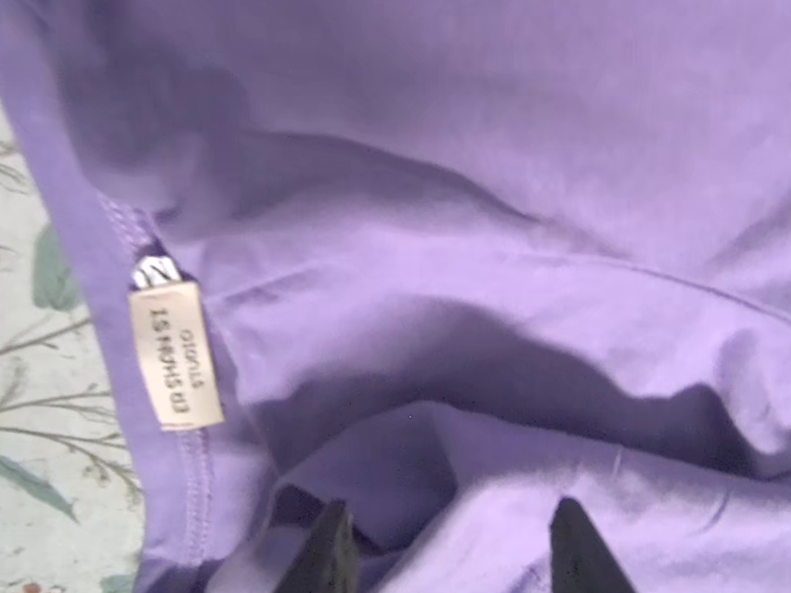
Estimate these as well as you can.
(1) The cream woven label: how long? Spell it out.
Solution: four centimetres
